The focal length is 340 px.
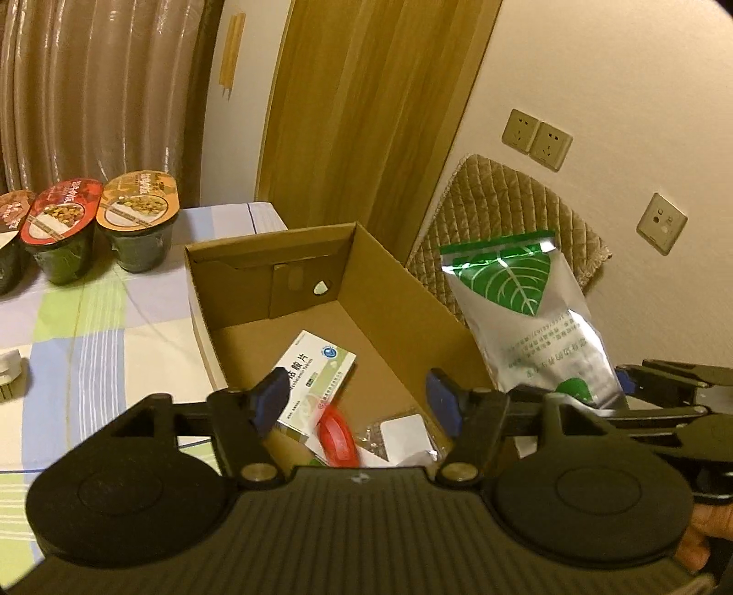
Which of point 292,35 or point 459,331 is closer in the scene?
point 459,331

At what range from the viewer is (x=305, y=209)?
2.434 feet

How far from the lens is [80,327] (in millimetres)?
326

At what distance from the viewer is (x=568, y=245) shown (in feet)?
1.859

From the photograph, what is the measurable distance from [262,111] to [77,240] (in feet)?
1.357

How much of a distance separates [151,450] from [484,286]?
0.612 feet

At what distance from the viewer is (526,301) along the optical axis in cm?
17.4

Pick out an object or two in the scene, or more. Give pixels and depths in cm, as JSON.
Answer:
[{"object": "tablecloth", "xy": [92, 330], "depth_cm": 33.2}, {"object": "brown cardboard box", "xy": [390, 293], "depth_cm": 39.1}, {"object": "glossy red packet", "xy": [339, 437], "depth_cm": 28.3}, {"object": "white paperboard carton", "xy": [316, 375], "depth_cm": 35.4}]

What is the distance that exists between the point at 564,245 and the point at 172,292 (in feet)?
2.212

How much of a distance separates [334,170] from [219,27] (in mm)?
840

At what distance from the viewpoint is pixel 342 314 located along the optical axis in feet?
1.558

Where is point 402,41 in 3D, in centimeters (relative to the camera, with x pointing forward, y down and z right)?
(56.3, -51.7, 8.6)

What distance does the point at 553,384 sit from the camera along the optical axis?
5.95 inches

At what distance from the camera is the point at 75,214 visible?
0.350m

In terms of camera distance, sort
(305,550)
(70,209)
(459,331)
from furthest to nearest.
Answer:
1. (70,209)
2. (459,331)
3. (305,550)

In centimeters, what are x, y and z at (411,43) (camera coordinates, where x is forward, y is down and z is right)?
(57.5, -52.2, 10.6)

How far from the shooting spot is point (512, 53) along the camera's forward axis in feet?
1.995

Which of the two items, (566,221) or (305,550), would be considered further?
(566,221)
